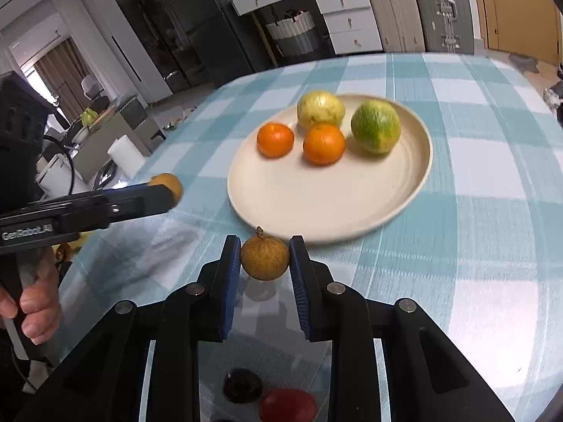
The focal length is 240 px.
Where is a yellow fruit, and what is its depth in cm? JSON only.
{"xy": [264, 254], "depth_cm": 11.1}
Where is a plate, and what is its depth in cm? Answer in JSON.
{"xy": [290, 196], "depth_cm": 21.9}
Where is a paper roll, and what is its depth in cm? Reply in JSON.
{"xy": [124, 153], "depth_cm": 55.1}
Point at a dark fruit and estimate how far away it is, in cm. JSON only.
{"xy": [242, 386], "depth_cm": 10.5}
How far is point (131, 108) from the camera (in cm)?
145.4
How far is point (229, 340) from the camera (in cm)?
14.7
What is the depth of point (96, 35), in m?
2.148
